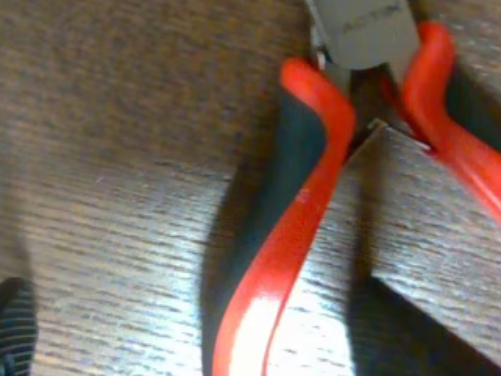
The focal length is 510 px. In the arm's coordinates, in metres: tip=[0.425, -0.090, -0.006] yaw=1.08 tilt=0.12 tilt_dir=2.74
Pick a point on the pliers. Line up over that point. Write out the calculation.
Pliers: at (367, 33)
Spot straight below the gripper: (186, 292)
Offset right in the picture ≈ 0.027 m
Offset up in the picture ≈ 0.051 m
Picture right, in the arm's axes = (cos(yaw), sin(yaw)) = (cos(1.08), sin(1.08)) = (0.471, 0.882)
Picture up, in the arm's axes = (-sin(yaw), cos(yaw)) = (-0.882, 0.471)
Move = offset right × picture right + offset up × picture up = 0.027 × (0.471, 0.882) + 0.051 × (-0.882, 0.471) = (-0.032, 0.048) m
Goal = tip + move = (0.425, -0.090) + (-0.032, 0.048) = (0.393, -0.042) m
Distance to move = √((-0.032)² + 0.048²) = 0.058 m
Lined up before the move (within 0.02 m)? 0.058 ≥ 0.02, so no
